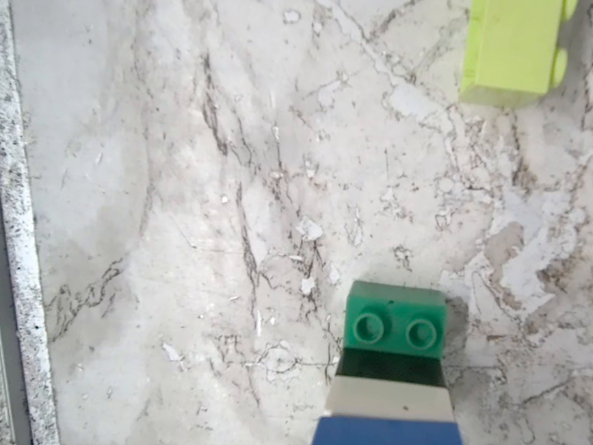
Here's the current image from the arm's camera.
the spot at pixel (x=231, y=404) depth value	17.5 centimeters.
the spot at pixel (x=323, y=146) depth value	15.7 centimeters.
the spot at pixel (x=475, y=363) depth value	15.3 centimeters.
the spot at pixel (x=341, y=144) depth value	15.6 centimeters.
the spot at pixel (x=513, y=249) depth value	14.7 centimeters.
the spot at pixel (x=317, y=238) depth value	16.1 centimeters.
